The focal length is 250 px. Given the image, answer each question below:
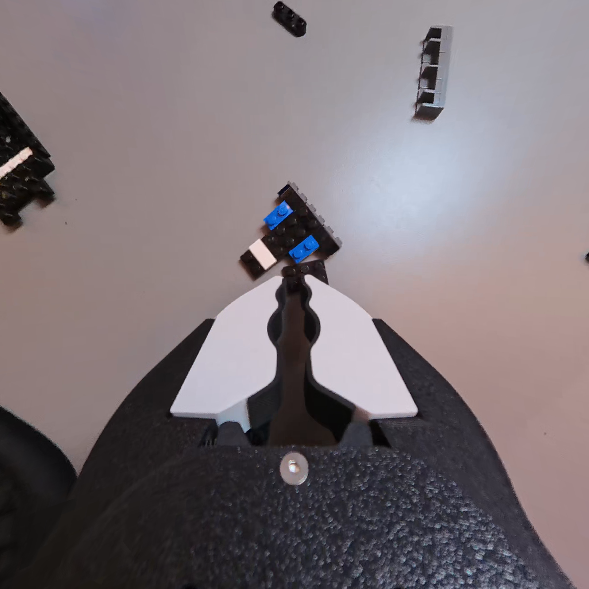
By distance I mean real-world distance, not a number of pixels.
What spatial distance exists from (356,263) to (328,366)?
0.087m

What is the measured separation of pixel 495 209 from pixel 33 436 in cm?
29.9

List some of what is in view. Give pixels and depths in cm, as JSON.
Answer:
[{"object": "grey bench", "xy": [444, 70], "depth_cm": 14.2}, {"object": "white tile", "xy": [263, 254], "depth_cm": 14.0}]

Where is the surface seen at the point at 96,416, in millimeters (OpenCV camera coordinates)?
(-118, 73, 147)

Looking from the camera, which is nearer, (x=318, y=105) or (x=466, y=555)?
(x=466, y=555)

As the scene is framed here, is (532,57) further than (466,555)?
Yes

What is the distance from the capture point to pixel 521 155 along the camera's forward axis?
0.148 m

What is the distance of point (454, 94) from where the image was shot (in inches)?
5.88

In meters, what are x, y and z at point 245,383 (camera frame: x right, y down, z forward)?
(-0.014, 0.026, 0.071)

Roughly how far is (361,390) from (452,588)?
37mm

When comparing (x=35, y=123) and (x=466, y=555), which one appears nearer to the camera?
(x=466, y=555)

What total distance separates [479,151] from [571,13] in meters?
0.101

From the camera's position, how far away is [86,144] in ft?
0.496

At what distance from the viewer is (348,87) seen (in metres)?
0.150

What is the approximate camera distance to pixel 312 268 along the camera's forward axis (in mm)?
143

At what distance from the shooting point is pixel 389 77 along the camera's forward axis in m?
0.150

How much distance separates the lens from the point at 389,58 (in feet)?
0.493

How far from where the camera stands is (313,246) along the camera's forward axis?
0.136m
